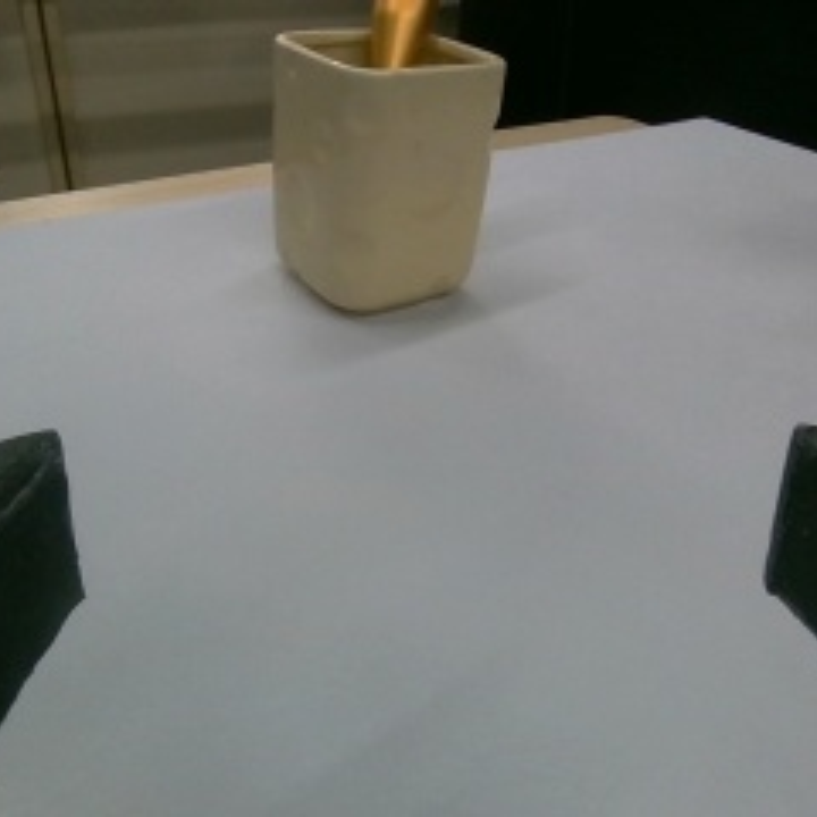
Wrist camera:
Along the camera's viewing axis, the cup near (379,131) is 11.4 inches out.
For the cup near (379,131), the width is 3.9 inches.
